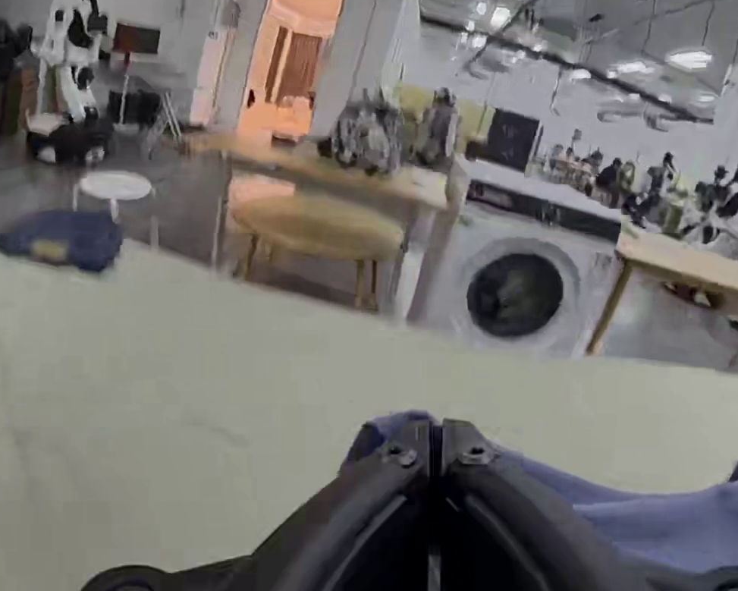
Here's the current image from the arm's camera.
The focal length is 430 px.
Q1. distance from camera to the surface at column 485, row 177 in cm?
A1. 132 cm

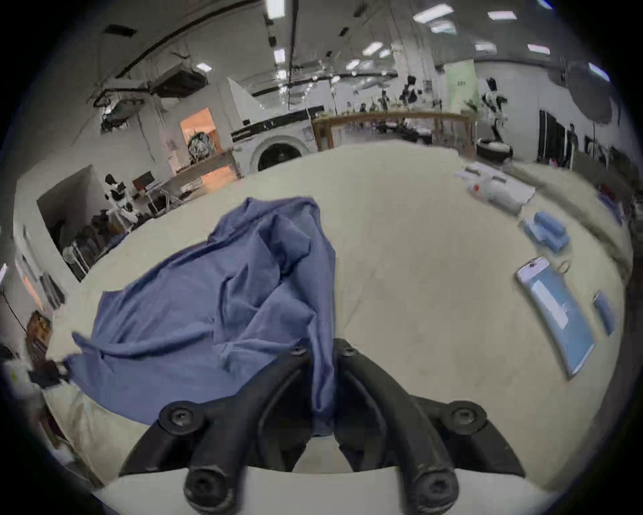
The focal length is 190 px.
Q2. distance from camera to the surface at column 476, row 328 in cm?
A2. 13 cm

